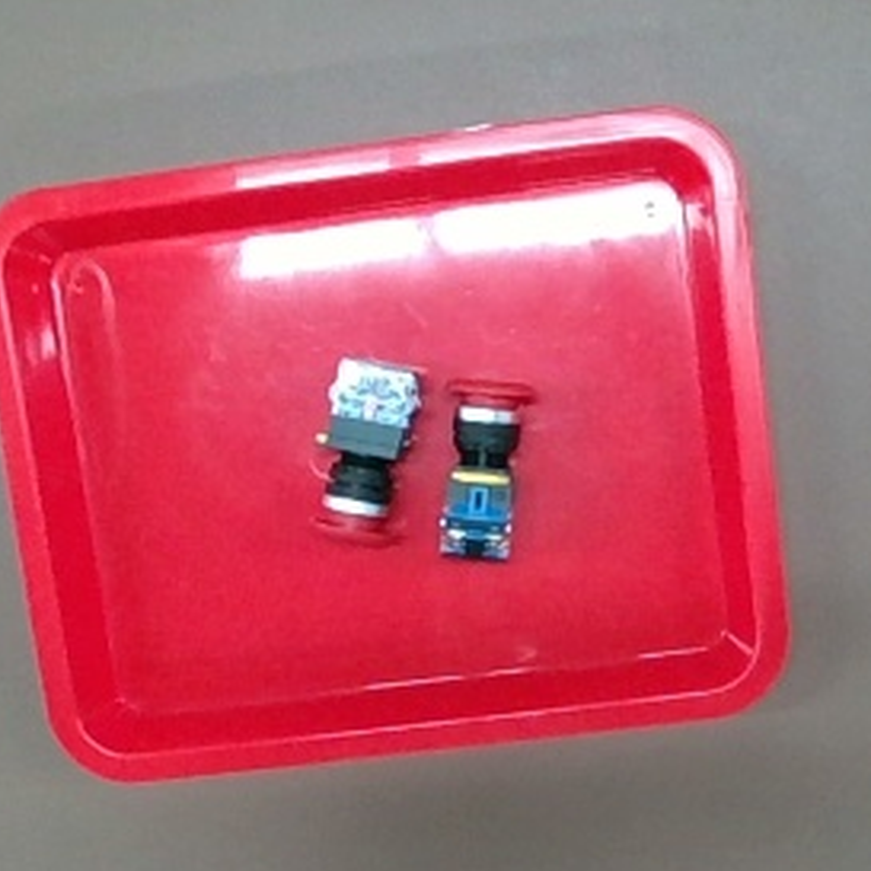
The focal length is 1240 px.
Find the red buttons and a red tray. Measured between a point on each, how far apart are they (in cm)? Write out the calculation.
Red buttons: pixel (365, 448), depth ≈ 53.7 cm
Red tray: pixel (129, 566), depth ≈ 57.5 cm
Offset in the image plane ≈ 12.6 cm
Depth offset = 57.5 - 53.7 = 3.8 cm
Straight-line distance = sqrt(offset in the image plane^2 + depth offset^2) = sqrt(12.6^2 + 3.8^2) = 13.2 cm
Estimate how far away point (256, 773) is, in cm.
59.0
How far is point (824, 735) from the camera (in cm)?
58.2
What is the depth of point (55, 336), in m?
0.56
